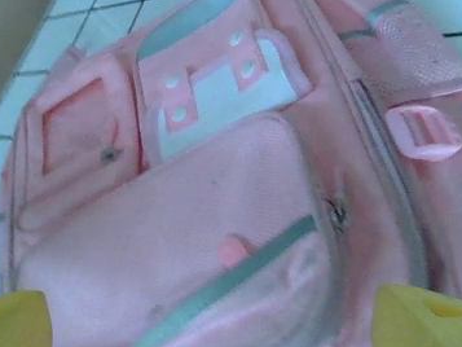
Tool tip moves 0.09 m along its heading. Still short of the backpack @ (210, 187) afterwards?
yes
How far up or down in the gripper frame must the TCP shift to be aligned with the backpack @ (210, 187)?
0.088 m down
